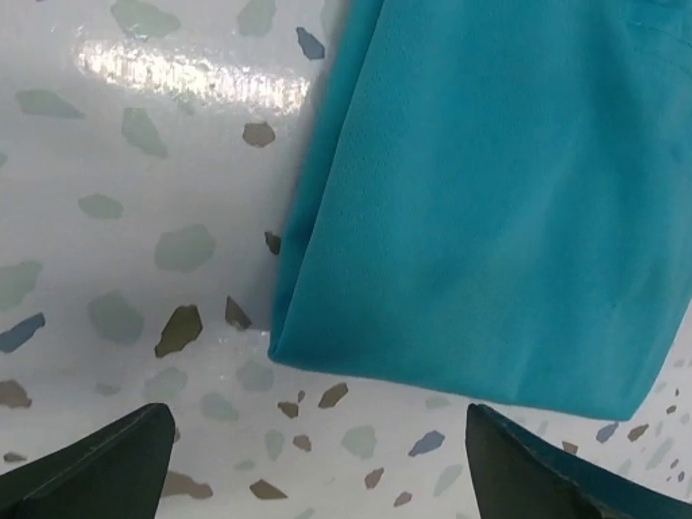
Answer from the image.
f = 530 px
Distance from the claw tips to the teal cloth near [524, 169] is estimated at 4.8 in.
